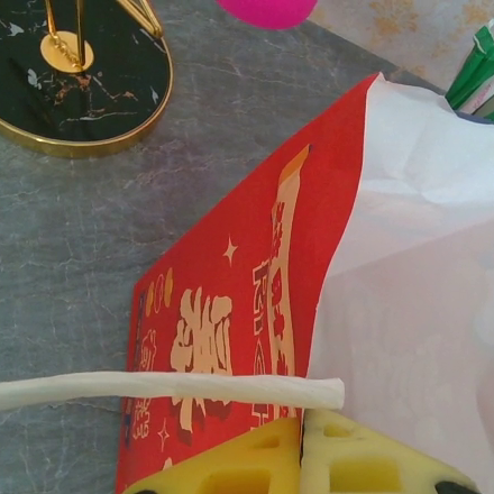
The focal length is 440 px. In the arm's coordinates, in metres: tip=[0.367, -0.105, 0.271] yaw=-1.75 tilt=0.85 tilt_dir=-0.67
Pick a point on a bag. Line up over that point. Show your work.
Bag: pixel (455, 282)
Spot straight below the gripper: (142, 408)
Gap right in the image: about 0.086 m
Gap up in the image: about 0.051 m
Image right, in the arm's axes = (cos(yaw), sin(yaw)) = (cos(-1.75), sin(-1.75)) = (-0.178, -0.984)
Image up, in the arm's axes = (-sin(yaw), cos(yaw)) = (0.984, -0.178)
Move = gap right * image right + gap up * image up = 0.086 * (-0.178, -0.984) + 0.051 * (0.984, -0.178) = (0.035, -0.094) m
New position = tip + move = (0.367, -0.105) + (0.035, -0.094) = (0.402, -0.199) m
Distance to move = sqrt(0.035^2 + (-0.094)^2) = 0.100 m
Lined up already (within 0.02 m)? 0.100 >= 0.02, so no
